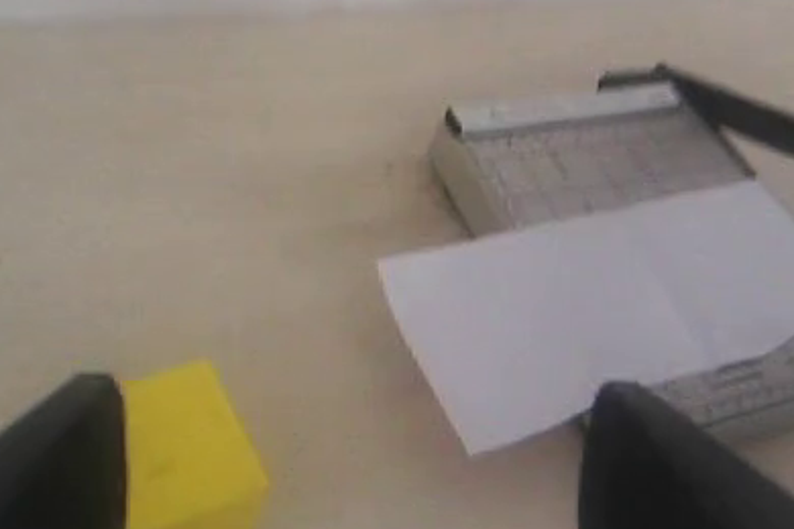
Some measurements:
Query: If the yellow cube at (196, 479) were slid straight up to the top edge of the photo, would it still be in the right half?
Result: No
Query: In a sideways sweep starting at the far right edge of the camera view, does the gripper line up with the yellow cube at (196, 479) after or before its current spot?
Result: After
